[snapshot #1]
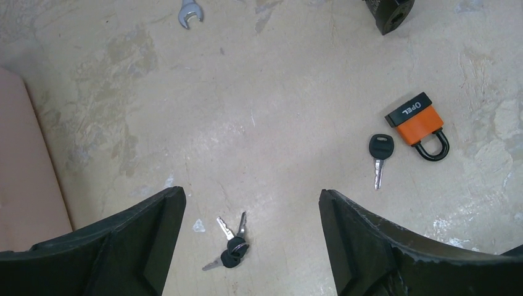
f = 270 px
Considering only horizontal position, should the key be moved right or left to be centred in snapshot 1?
Left
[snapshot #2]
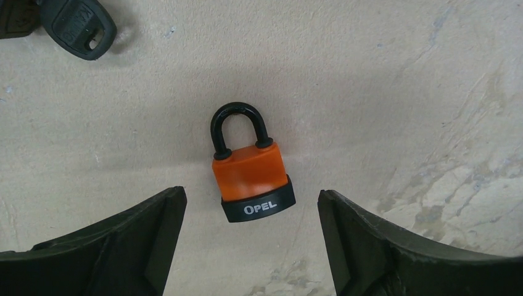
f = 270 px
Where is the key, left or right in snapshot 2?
Left
